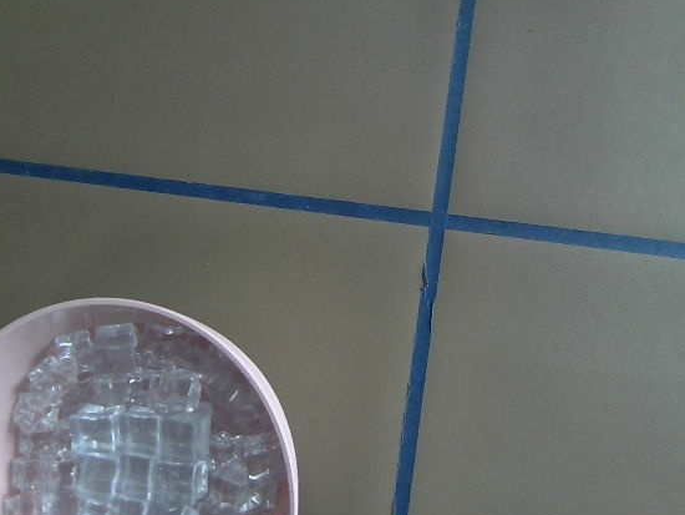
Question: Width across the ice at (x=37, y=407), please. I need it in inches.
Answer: In reality, the ice at (x=37, y=407) is 1.0 in wide.

